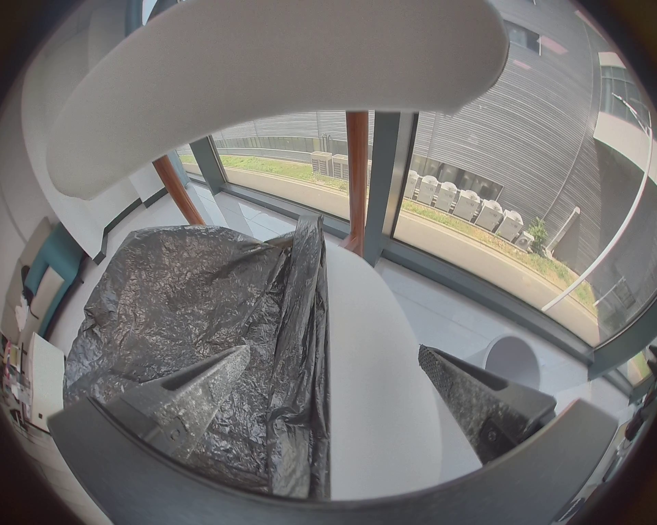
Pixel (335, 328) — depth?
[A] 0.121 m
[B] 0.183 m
[B]
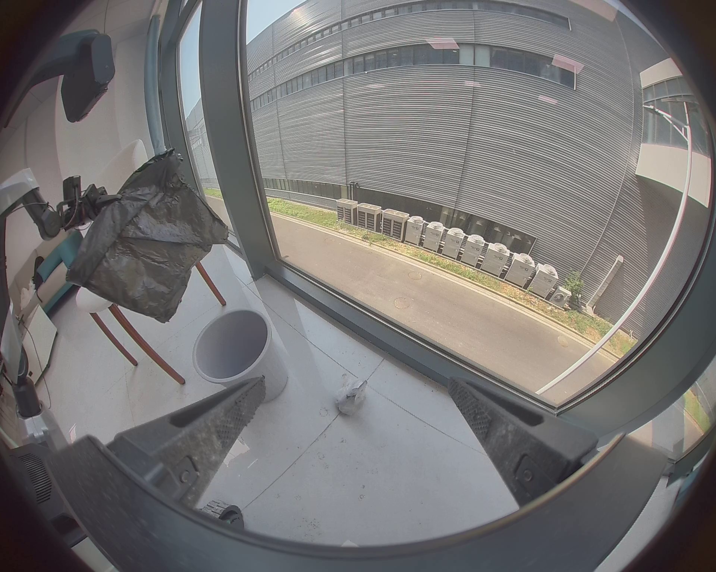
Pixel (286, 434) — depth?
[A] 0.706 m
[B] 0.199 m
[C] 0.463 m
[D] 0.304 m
[C]
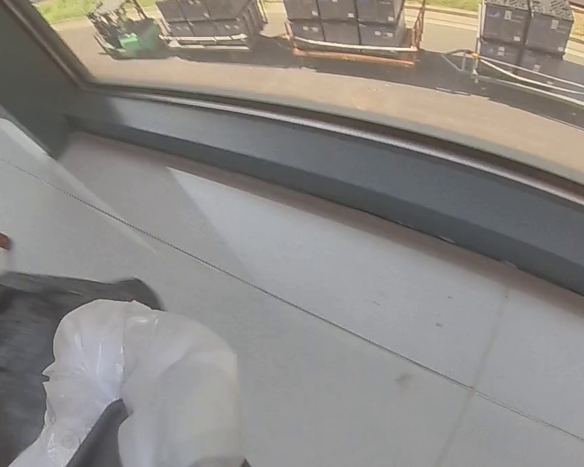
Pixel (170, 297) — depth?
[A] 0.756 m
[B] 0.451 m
[B]
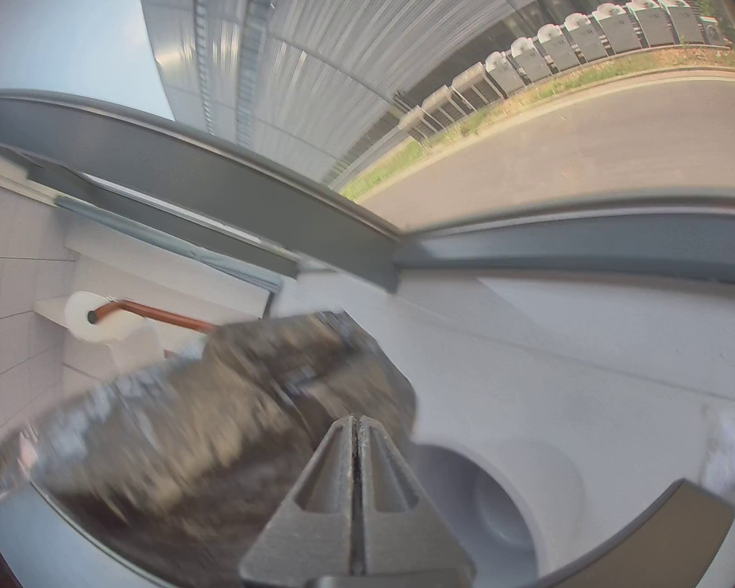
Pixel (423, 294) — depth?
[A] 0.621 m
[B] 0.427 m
[A]
